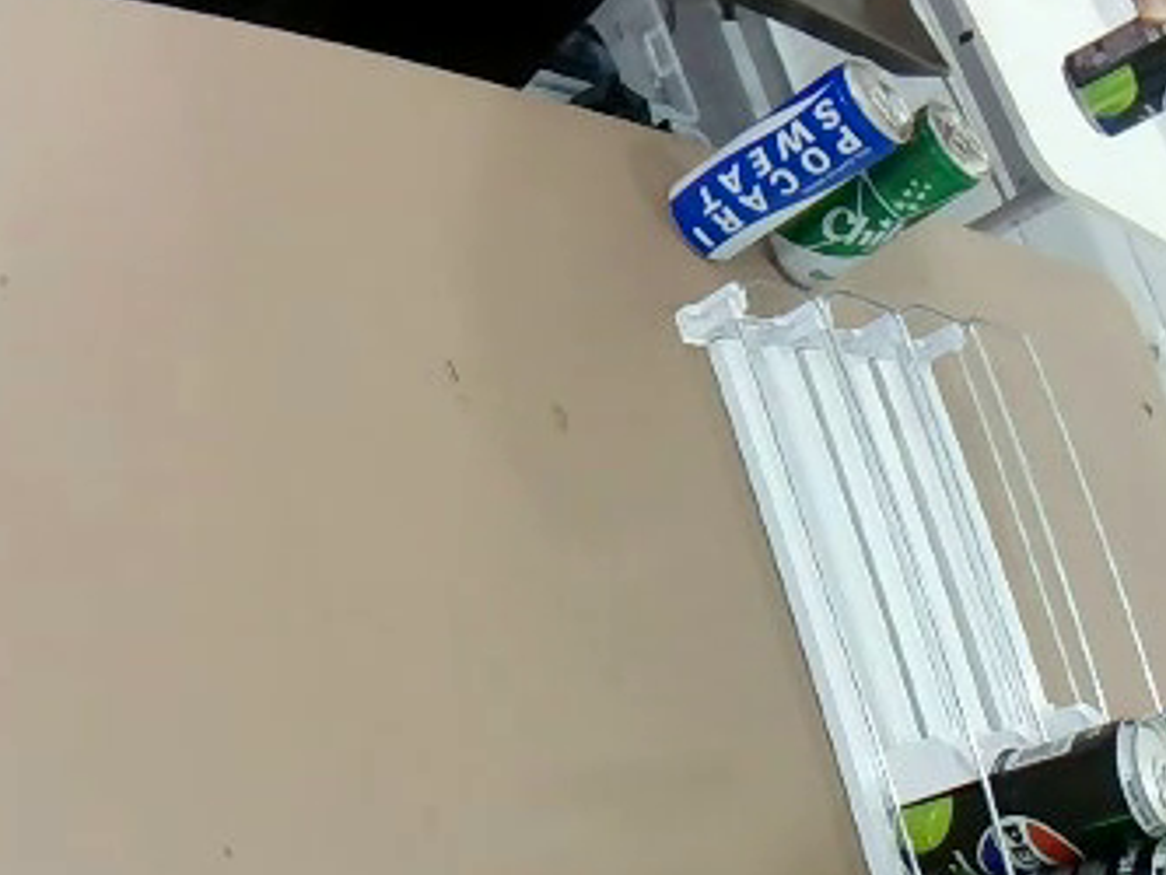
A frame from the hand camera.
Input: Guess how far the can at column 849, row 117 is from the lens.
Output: I'd say 588 millimeters.
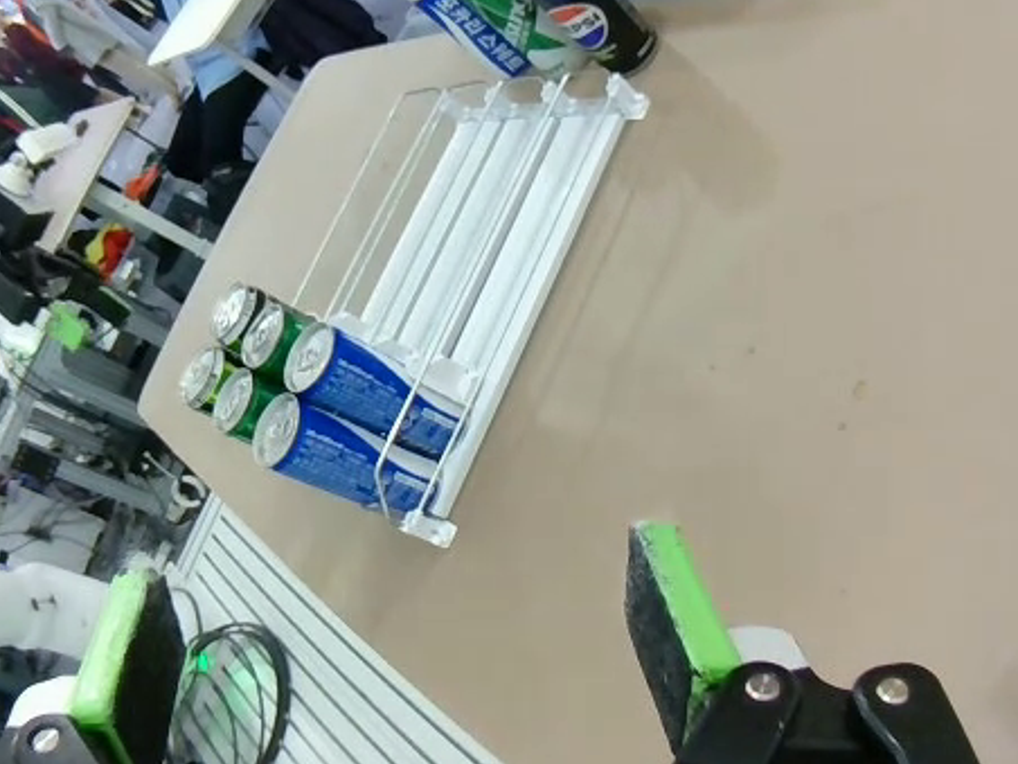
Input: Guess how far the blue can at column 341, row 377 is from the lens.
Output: I'd say 529 millimeters.
